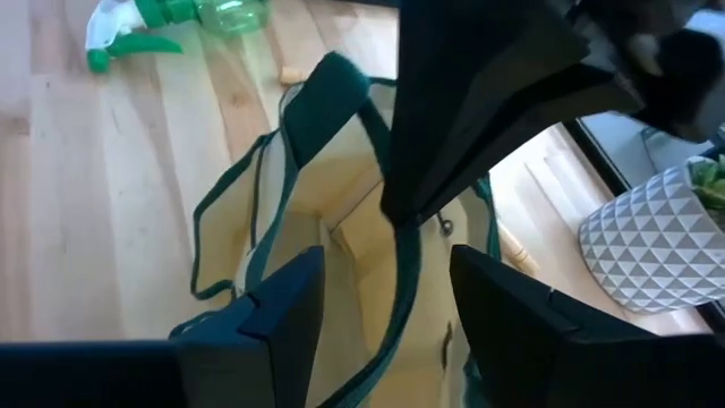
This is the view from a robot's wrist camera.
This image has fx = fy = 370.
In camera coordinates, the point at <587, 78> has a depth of 10.0 cm.
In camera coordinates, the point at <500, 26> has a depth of 8.4 cm.
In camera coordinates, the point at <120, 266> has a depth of 24.3 cm.
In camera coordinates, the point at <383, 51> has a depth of 48.2 cm.
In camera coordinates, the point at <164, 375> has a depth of 3.4 cm.
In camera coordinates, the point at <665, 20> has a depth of 10.0 cm.
